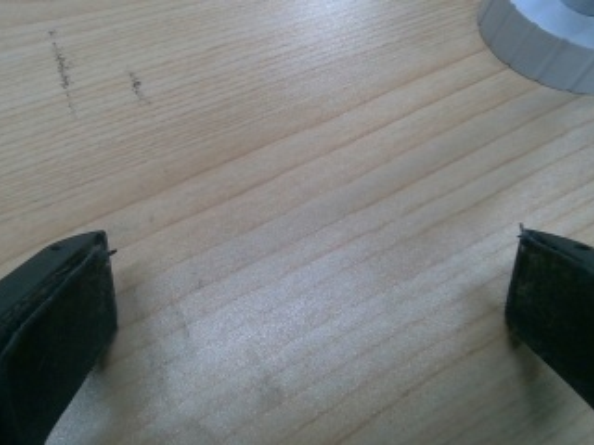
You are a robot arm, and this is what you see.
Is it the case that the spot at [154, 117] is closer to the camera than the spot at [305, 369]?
No
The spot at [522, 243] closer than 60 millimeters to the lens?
No
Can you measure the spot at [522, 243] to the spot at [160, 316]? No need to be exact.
The distance is about 80 millimeters.
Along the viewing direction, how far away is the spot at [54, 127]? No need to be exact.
Roughly 117 millimeters.
